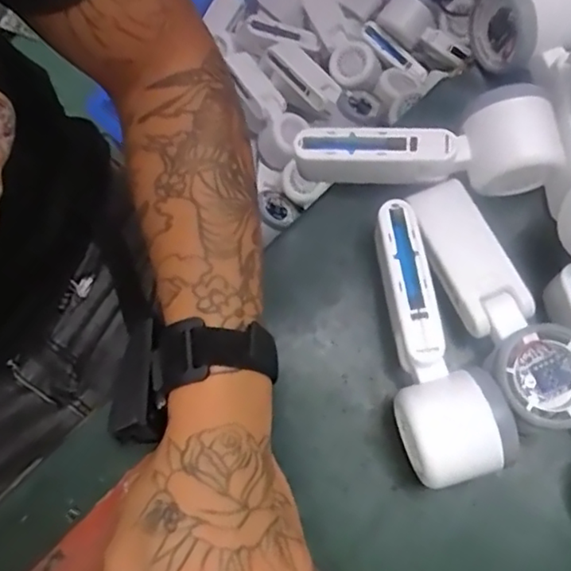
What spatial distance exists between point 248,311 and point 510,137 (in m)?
0.20

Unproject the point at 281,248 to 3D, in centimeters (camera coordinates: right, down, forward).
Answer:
(-0.3, -2.6, 42.4)

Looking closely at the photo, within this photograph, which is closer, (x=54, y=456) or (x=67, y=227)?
(x=54, y=456)

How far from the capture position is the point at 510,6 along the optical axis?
1.276ft

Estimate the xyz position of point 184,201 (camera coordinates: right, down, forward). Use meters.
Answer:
(-0.058, -0.048, 0.350)

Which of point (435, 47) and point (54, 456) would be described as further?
point (435, 47)

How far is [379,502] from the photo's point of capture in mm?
368

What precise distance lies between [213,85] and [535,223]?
0.23 metres

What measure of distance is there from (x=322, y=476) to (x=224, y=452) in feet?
0.32

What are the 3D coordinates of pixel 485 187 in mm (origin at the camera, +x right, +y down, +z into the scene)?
(134, -66, 406)

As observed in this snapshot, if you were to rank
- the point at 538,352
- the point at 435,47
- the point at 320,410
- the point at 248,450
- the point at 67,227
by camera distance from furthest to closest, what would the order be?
the point at 435,47 → the point at 67,227 → the point at 320,410 → the point at 538,352 → the point at 248,450

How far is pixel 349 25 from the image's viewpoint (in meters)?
0.75

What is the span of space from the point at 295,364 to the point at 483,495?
140mm

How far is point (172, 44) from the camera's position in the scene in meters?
0.36

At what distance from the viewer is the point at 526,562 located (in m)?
0.36

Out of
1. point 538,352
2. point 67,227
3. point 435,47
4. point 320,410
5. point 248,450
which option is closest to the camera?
point 248,450

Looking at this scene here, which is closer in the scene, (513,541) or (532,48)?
(513,541)

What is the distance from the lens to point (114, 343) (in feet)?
1.78

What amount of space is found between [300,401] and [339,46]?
52.1 cm

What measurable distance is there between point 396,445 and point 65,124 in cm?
38.8

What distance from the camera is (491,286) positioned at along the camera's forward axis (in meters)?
0.37

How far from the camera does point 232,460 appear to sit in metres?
0.30

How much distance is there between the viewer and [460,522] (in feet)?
1.20
